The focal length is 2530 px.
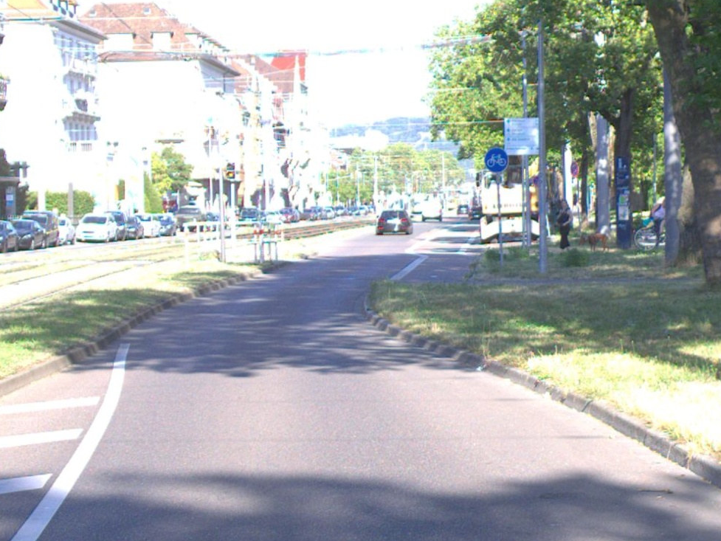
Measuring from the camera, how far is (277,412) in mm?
21548

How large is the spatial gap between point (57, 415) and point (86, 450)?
318 cm

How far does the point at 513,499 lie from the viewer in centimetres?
1452

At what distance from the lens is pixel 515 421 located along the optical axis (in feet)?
67.3

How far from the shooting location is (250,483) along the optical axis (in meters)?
15.6

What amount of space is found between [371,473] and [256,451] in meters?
2.06

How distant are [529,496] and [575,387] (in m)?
8.33

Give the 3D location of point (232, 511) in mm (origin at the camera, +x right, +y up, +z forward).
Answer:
(-715, -1335, 14091)

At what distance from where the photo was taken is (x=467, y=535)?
506 inches

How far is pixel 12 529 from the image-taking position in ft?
44.0

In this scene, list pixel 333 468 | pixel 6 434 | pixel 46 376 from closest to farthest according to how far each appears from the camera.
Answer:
pixel 333 468
pixel 6 434
pixel 46 376

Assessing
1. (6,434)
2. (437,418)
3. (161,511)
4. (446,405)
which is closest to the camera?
(161,511)

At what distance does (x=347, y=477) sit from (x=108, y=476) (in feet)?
5.08

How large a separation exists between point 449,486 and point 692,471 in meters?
1.73

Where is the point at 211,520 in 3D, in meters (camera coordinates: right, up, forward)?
(-0.80, -1.33, 13.53)

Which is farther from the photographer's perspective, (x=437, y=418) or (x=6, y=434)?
(x=437, y=418)

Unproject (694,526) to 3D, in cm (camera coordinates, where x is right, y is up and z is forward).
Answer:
(173, -131, 1305)

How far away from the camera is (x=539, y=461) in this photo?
1702 centimetres

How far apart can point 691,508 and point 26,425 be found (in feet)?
26.8

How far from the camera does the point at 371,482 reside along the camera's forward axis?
51.2ft

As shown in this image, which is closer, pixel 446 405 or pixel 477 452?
pixel 477 452

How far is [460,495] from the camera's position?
14.7 meters

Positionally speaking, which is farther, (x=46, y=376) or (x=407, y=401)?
(x=46, y=376)
